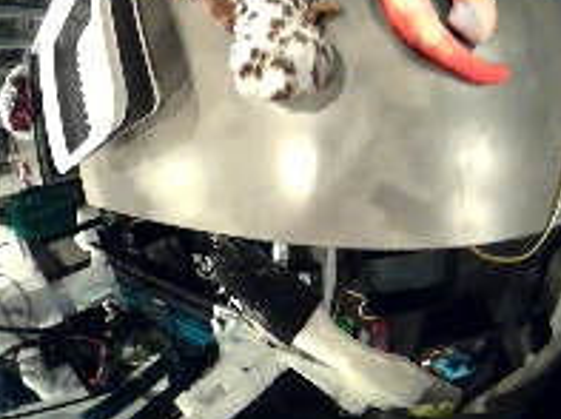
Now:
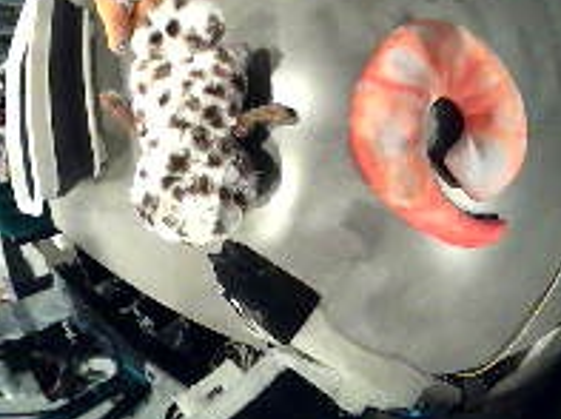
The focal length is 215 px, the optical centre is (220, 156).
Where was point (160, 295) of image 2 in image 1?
[227, 223]
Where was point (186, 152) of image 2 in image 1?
[281, 18]
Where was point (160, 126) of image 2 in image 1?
[258, 3]
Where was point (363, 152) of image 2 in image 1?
[396, 15]
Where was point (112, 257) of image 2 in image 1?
[166, 205]
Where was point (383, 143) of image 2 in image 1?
[406, 4]
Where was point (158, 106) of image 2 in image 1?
out of view
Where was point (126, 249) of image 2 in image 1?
[186, 186]
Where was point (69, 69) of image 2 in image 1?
[125, 19]
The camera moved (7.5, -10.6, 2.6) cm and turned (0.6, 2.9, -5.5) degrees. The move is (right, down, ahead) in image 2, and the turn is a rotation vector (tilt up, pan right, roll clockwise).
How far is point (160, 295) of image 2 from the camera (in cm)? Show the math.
Same point in image 1: (227, 223)
Lens distortion: too large to triangulate
Depth by eye ≈ 28.4 cm
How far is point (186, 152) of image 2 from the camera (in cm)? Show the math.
Same point in image 1: (281, 18)
Lens distortion: too large to triangulate
Depth by eye ≈ 13.3 cm
